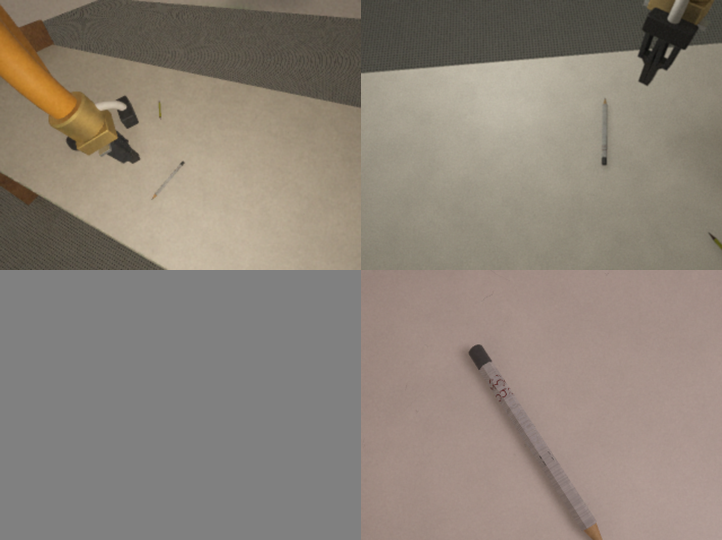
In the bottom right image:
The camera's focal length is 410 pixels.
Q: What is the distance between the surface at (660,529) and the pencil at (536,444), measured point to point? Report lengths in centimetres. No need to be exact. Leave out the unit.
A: 8
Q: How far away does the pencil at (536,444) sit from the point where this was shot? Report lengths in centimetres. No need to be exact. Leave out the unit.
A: 22
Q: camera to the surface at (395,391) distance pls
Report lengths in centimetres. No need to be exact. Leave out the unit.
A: 23
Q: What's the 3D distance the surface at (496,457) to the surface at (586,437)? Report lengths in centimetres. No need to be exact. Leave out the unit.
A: 5
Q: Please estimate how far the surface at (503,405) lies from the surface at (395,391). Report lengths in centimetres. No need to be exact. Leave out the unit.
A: 7
